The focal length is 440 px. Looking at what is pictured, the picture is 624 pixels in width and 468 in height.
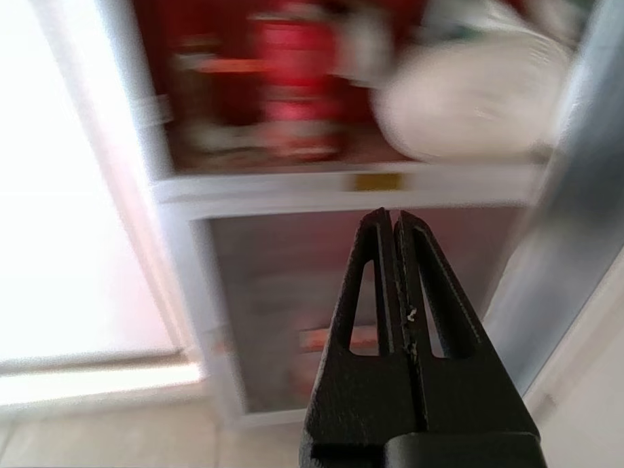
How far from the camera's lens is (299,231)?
29.22 inches

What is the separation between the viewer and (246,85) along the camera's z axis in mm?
697

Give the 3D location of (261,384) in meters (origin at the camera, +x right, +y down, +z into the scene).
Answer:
(-0.120, 0.358, 1.068)

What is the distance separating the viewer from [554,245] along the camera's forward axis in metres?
0.766

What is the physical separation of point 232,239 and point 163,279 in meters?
0.447

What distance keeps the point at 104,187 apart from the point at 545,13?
84.3cm

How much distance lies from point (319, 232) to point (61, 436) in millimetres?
1135

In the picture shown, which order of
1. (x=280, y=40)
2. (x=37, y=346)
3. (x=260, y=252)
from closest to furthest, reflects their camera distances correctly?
1. (x=280, y=40)
2. (x=260, y=252)
3. (x=37, y=346)

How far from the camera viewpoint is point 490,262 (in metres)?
0.827

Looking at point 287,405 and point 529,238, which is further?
point 287,405

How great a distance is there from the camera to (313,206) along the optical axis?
27.74 inches

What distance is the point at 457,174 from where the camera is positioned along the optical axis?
0.676m

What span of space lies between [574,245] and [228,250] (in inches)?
23.22

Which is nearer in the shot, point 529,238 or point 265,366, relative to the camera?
point 529,238

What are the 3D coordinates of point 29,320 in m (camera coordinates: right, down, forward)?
(-0.717, 0.220, 1.190)

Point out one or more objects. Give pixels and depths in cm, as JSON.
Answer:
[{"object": "cabinet", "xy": [354, 189], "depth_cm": 68.4}, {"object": "door", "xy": [619, 162], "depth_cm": 59.7}]

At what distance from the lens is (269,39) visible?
58.4cm

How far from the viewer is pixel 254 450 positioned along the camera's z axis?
4.284ft
